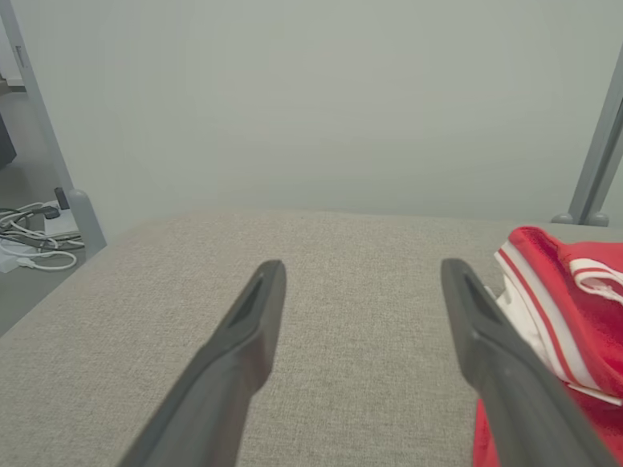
Check: the spot at pixel column 322, row 34 nearer than 110 cm to camera?
Yes

The spot at pixel column 27, row 139 or the spot at pixel column 524, row 379: which one is farther away from the camera?
The spot at pixel column 27, row 139

How far away does the spot at pixel column 211, row 234 sit from the point where this was shot (centimeters)? A rough figure will do.
44 cm

How far does the spot at pixel column 209, row 130 lie from the point of view of this shot (centimeters)? A rough figure will do.
75 cm

Estimate the distance from the camera to the spot at pixel column 217, row 247. Answer in centimeters. A rough figure will do.
41 cm

